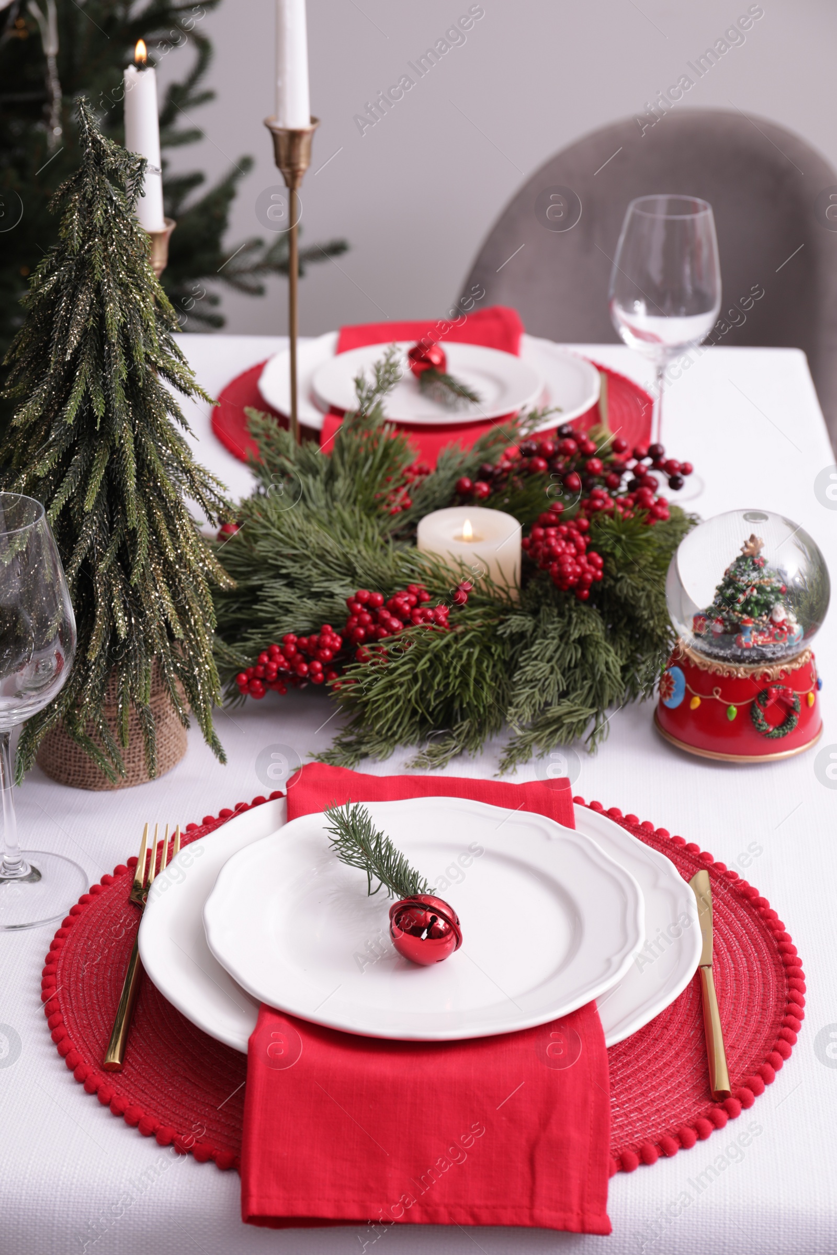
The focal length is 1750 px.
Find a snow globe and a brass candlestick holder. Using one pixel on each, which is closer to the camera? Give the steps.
Snow globe: at (744, 638), depth ≈ 100.9 cm
Brass candlestick holder: at (293, 176), depth ≈ 121.4 cm
Compare the depths: 100.9 < 121.4
Closer to the camera: snow globe
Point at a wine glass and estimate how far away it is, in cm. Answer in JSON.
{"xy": [666, 281], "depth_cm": 132.7}
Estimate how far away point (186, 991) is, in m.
0.81
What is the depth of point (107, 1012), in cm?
83.0
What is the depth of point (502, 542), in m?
1.09
